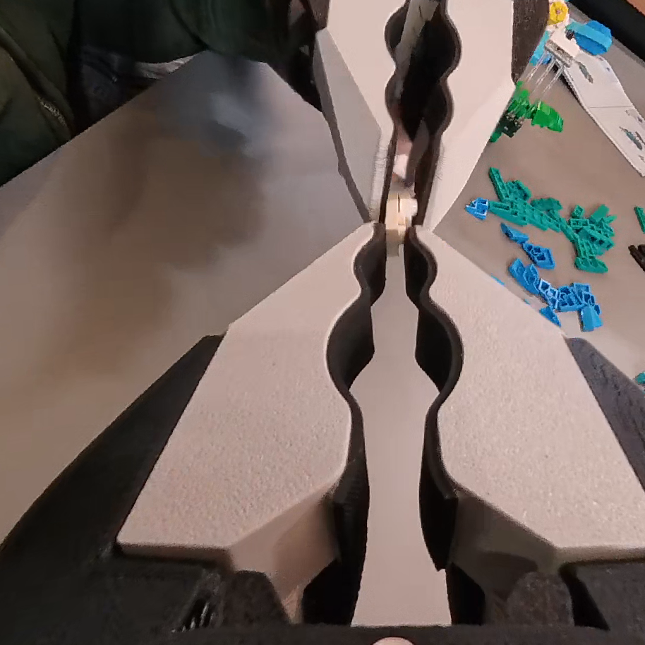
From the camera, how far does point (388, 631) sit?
0.055 meters

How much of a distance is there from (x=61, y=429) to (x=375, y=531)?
0.394ft

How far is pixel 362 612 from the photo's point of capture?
213mm

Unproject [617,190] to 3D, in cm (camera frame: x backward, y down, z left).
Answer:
(-49.1, -12.4, -27.7)

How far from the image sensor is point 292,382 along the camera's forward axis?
0.089m

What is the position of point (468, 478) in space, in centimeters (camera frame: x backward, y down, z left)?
(-7.2, 2.0, -1.9)

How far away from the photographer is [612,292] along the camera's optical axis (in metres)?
0.395

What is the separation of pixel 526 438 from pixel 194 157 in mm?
256

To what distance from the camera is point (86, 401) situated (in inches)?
8.44

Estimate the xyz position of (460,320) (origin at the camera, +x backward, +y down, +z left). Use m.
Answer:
(-0.097, -0.001, -0.025)

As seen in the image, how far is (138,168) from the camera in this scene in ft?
0.905

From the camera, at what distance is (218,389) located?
0.089 m

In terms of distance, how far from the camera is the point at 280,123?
0.336 m

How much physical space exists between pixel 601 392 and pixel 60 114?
0.929ft

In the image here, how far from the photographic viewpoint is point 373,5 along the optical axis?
0.172 metres
